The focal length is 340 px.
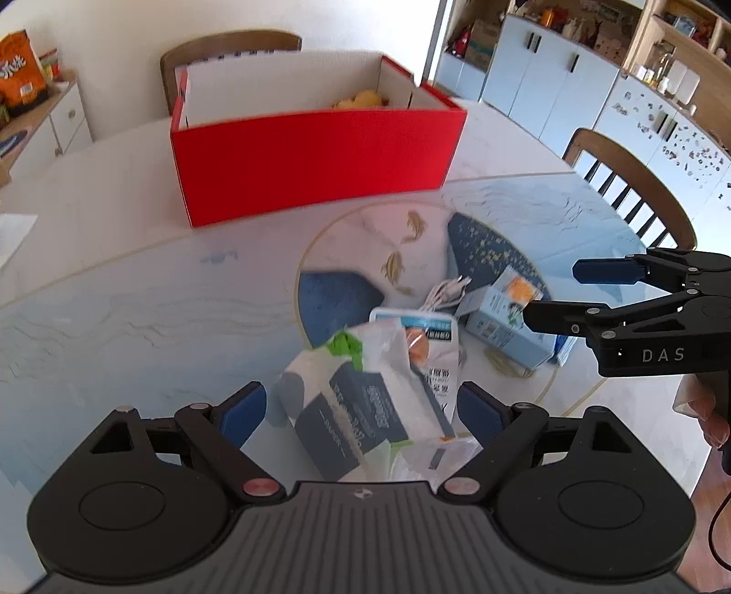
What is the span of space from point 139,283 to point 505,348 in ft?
1.016

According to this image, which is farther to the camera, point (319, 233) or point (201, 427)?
point (319, 233)

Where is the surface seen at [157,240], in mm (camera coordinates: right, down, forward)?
(-193, -61, 280)

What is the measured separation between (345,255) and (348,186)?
0.079 meters

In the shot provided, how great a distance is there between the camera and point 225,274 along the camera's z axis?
26.8 cm

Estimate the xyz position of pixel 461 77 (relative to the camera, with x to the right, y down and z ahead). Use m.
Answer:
(0.840, -1.897, 2.308)

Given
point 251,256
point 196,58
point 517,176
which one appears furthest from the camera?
point 196,58

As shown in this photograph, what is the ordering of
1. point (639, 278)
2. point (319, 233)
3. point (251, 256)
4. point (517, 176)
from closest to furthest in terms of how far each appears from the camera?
point (639, 278), point (251, 256), point (319, 233), point (517, 176)

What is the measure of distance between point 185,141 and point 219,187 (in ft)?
0.187

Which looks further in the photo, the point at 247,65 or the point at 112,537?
the point at 247,65

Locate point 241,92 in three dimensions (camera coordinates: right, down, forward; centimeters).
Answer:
(-15.7, -27.8, 36.3)

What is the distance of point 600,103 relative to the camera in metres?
1.381

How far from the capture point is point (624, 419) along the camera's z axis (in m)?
0.234

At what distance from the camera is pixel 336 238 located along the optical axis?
30.8cm

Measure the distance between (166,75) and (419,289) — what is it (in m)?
1.008

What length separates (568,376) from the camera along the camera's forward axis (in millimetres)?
255

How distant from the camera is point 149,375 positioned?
0.209 m

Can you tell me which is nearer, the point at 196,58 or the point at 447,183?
the point at 447,183

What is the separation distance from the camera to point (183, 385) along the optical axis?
8.27 inches

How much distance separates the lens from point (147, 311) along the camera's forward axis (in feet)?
0.778

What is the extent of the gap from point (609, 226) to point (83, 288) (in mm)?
674

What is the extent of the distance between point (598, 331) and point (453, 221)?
242 mm

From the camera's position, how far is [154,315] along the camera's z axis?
0.236 m
